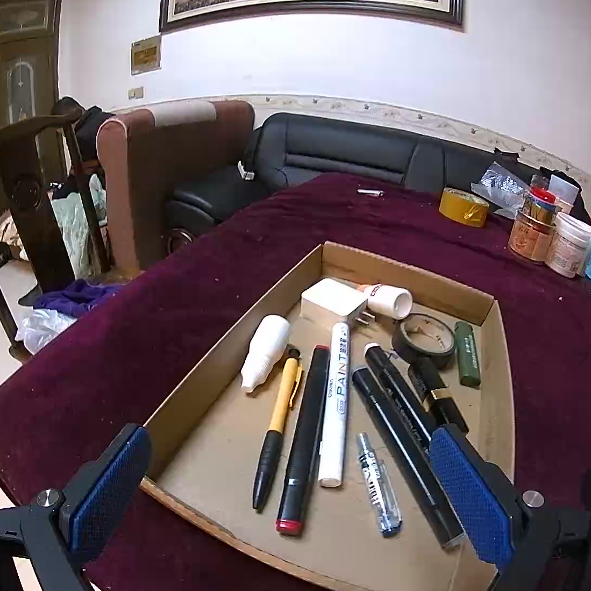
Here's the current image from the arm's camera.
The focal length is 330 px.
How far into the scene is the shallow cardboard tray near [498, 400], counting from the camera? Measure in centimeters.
20.8 centimeters
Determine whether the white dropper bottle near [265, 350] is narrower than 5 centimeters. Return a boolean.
True
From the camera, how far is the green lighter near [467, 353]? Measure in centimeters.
26.1 centimeters
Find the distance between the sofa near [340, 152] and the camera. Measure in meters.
1.413 meters
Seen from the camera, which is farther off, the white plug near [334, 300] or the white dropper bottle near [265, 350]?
The white plug
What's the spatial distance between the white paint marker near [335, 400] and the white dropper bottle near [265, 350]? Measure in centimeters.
6.2 centimeters
